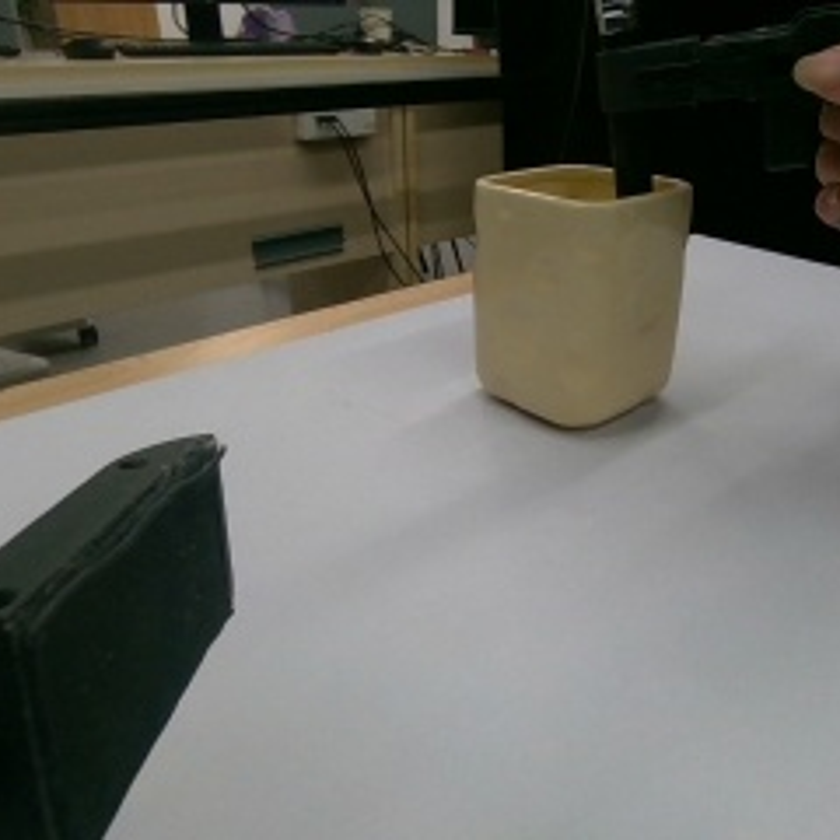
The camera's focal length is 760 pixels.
[request] Tell me the width of the cream square cup in the real world.
[reply] 9.9 centimeters
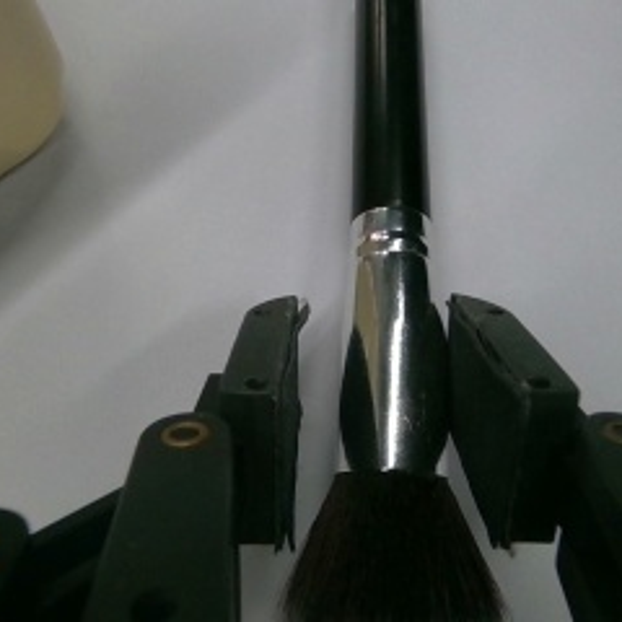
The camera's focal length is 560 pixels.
[request] Tell me the width of the silver ferrule in the real world.
[reply] 1.5 centimeters
